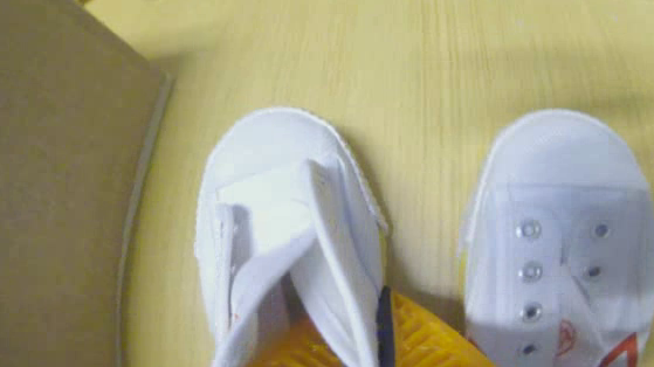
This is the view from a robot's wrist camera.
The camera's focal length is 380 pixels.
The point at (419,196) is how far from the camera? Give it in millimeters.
Roughly 189 mm
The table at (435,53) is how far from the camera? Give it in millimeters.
Roughly 203 mm
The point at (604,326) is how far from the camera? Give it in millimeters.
Roughly 106 mm
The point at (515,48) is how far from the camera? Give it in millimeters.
Roughly 189 mm
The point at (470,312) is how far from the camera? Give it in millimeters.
Roughly 127 mm
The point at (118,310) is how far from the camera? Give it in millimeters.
Roughly 214 mm
